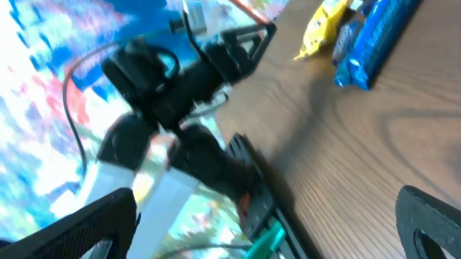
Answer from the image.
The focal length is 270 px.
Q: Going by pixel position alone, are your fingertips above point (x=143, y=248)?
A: yes
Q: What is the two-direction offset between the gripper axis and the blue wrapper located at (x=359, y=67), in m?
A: right 0.126 m; down 0.026 m
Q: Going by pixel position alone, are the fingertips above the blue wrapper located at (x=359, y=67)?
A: no
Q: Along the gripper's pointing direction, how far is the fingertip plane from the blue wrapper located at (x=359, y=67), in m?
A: 0.273 m
